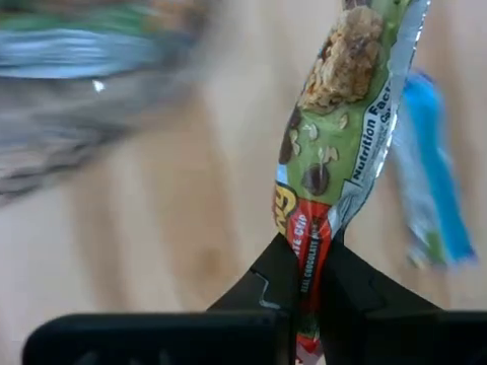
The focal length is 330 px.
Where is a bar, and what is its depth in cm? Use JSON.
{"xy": [342, 133], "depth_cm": 8.7}
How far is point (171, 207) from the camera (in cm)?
18.7
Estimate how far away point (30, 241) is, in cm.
17.4
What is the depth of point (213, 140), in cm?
18.9
